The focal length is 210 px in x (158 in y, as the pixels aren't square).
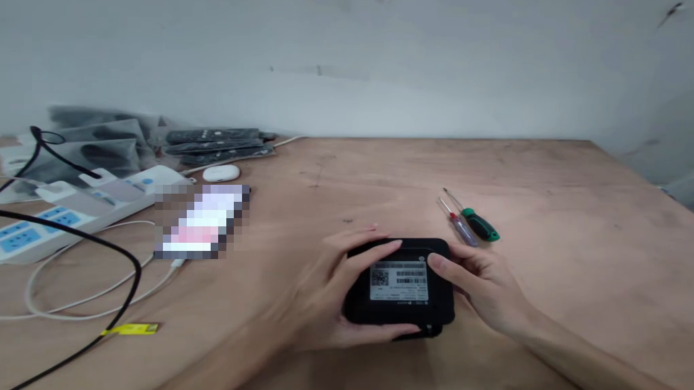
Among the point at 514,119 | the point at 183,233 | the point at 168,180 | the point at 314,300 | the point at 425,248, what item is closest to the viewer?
the point at 314,300

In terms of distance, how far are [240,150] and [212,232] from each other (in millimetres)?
222

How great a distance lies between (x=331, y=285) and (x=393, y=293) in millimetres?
67

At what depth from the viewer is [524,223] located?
329mm

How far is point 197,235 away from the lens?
0.376 m

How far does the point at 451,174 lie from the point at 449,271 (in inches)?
12.10

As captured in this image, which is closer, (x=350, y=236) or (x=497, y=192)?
(x=350, y=236)

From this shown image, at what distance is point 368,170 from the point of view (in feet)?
1.476

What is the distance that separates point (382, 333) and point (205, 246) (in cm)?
32.3

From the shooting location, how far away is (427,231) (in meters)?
0.337

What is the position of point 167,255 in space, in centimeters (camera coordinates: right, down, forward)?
(-25.5, 11.6, 35.3)

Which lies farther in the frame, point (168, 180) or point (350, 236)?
point (168, 180)

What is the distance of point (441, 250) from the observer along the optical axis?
0.211 m

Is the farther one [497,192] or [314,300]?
[497,192]

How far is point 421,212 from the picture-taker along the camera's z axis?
36.3cm

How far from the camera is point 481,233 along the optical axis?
0.312 meters

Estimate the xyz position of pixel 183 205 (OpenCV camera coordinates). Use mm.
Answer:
(-238, 21, 362)

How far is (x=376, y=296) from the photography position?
206mm

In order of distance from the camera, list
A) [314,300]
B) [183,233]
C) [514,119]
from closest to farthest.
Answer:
[314,300]
[183,233]
[514,119]

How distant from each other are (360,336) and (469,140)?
57.3 cm

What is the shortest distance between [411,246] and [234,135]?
0.470m

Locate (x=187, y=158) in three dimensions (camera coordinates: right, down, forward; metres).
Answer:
(-0.304, -0.094, 0.477)

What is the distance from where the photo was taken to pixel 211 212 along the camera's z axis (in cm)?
38.8
